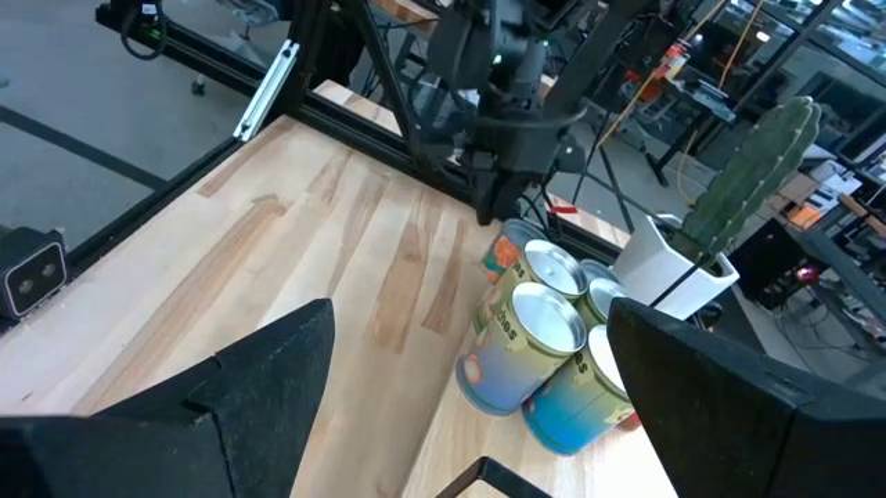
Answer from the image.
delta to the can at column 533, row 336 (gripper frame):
5.8 centimeters right, then 12.2 centimeters down, then 19.1 centimeters forward.
